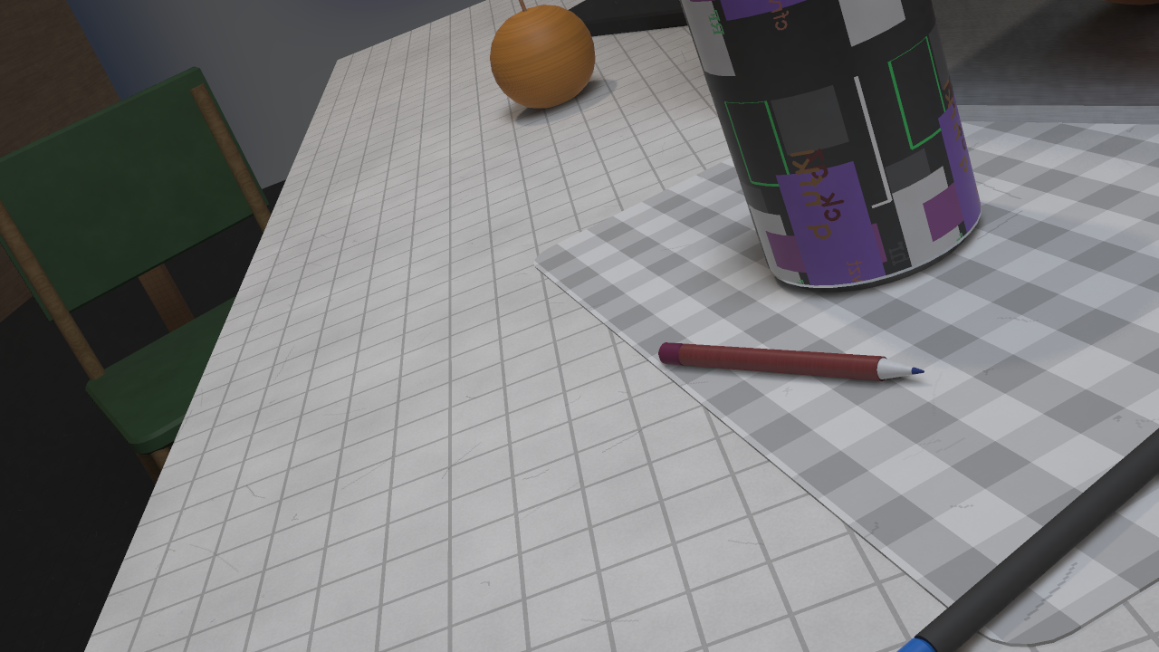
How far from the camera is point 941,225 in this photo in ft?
1.26

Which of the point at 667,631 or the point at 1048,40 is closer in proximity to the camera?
the point at 667,631

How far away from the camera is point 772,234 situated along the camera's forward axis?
402 millimetres

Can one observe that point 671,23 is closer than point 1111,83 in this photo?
No

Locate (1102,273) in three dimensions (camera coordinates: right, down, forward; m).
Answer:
(0.151, -0.015, 0.352)

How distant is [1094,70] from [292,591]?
1.149ft

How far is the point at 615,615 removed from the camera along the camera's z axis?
0.30 m

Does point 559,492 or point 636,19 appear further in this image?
point 636,19

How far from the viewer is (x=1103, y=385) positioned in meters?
0.31

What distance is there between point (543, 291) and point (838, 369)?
0.566 feet

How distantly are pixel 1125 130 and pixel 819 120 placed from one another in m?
0.14

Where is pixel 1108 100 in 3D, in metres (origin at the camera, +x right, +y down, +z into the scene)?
(0.191, -0.081, 0.439)

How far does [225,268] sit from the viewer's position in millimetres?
4134

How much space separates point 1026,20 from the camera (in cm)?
54.7

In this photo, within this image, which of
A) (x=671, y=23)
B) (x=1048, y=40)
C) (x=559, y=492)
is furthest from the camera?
(x=671, y=23)

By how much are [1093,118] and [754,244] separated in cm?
13.0

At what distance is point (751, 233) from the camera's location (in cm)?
46.8

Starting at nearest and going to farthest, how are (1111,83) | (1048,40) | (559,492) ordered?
(559,492) → (1111,83) → (1048,40)

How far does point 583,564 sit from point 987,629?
109 mm

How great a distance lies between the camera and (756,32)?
1.179ft

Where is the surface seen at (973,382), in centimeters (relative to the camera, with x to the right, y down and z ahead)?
(10.6, 1.5, 32.7)

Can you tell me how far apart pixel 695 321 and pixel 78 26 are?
5659 millimetres

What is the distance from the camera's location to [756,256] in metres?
0.45
